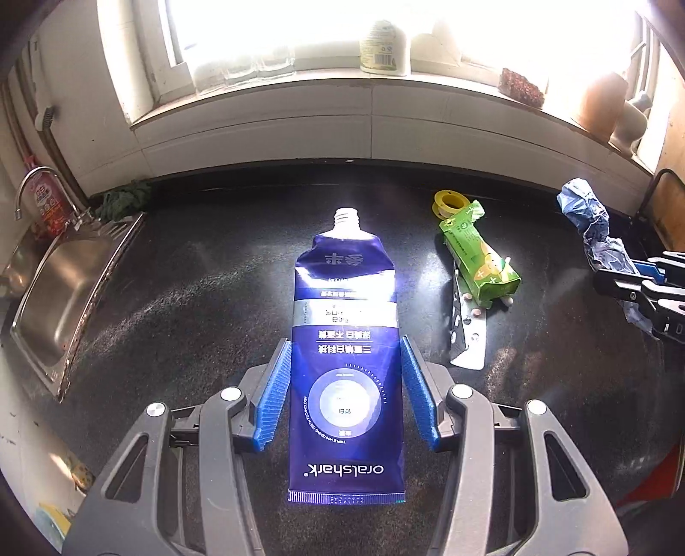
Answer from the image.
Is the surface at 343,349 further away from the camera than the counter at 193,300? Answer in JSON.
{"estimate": false}
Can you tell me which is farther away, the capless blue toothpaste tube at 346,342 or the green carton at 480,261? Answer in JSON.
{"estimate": "green carton"}
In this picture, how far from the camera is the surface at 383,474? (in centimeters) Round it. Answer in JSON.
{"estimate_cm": 9}
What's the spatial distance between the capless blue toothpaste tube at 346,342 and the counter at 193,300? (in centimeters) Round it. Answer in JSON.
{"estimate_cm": 26}
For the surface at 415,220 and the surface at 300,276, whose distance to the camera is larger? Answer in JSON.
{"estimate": "surface at 415,220"}
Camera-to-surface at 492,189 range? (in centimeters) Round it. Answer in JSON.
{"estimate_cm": 37}
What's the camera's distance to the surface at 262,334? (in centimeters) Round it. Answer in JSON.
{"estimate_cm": 26}
